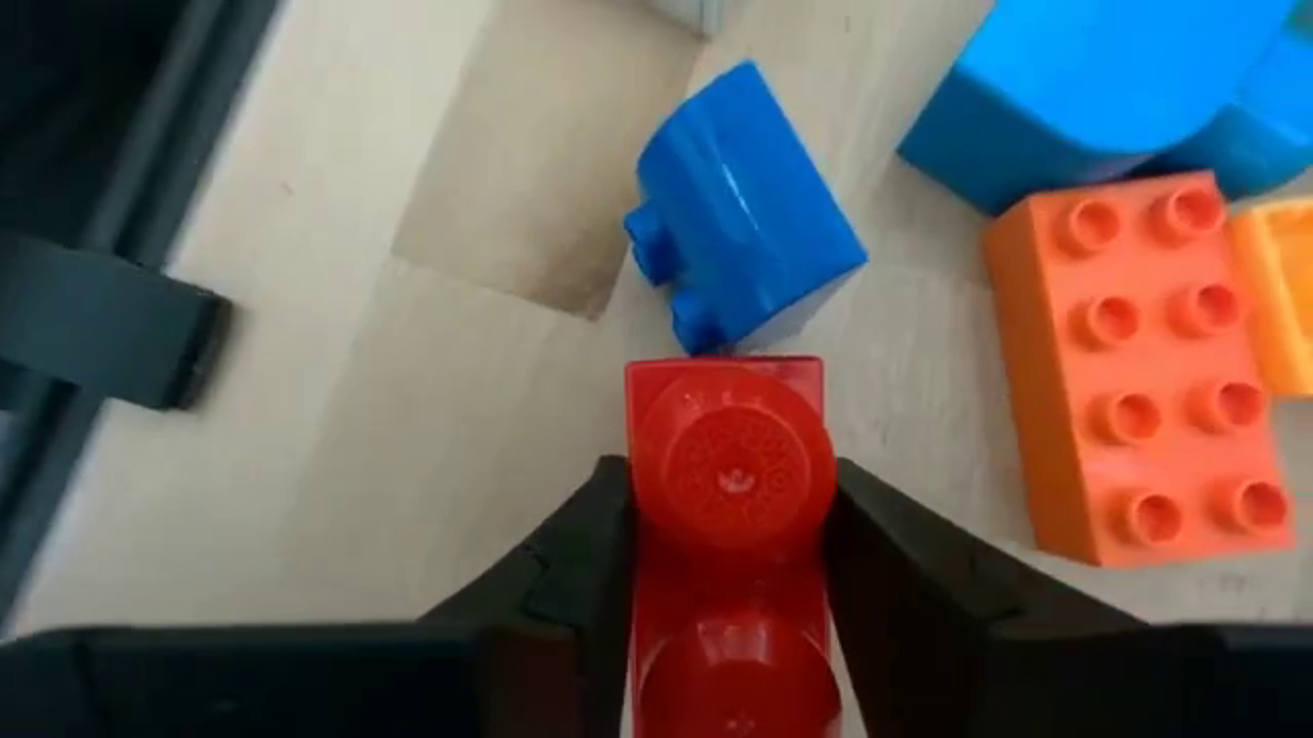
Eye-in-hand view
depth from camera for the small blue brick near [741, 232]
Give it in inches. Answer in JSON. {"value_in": 3.5}
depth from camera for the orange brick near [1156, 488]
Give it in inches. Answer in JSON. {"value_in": 4.1}
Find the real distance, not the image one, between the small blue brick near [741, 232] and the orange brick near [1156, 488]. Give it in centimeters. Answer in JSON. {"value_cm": 7.9}
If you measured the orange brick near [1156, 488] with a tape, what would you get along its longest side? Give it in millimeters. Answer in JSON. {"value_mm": 62}
